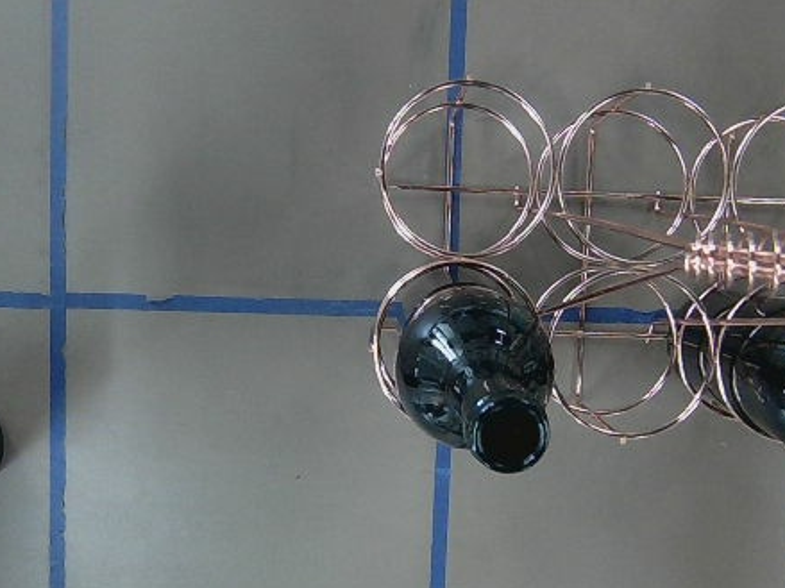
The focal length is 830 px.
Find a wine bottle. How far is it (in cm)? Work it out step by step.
Location: (474, 354)
Edges: (395, 371), (550, 381)
Size in the image = √((550 - 395)² + (381 - 371)²) = 155 px
Actual size ≈ 6.9 cm
Distance from the camera = focal length × actual size / size in the image = 830 × 6.9 / 155 = 36.9 cm
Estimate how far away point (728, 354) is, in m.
0.419
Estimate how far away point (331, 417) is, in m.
0.531
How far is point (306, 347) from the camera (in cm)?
52.7
